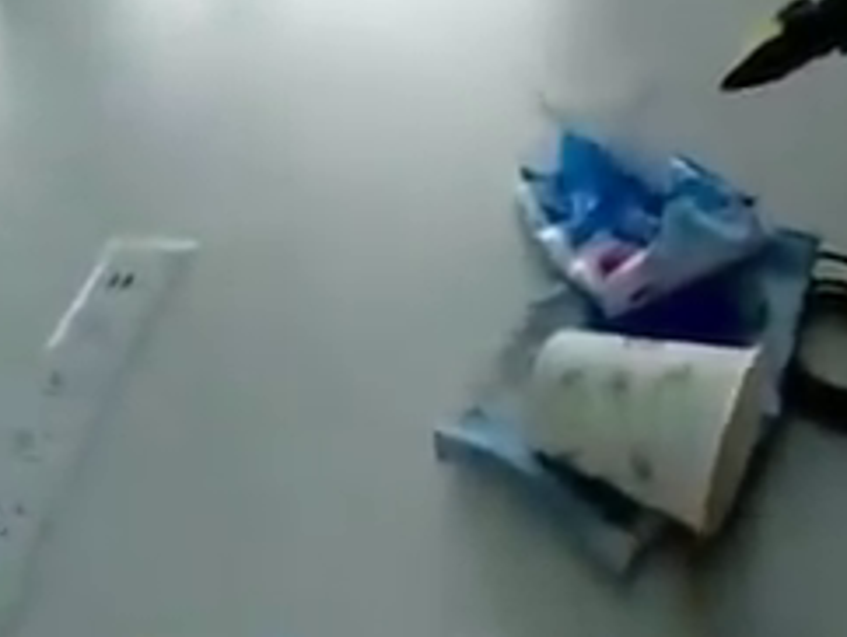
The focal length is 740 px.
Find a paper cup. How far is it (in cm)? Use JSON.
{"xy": [642, 414], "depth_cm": 27.0}
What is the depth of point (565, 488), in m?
0.306
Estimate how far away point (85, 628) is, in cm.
27.2
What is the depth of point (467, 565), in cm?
29.3
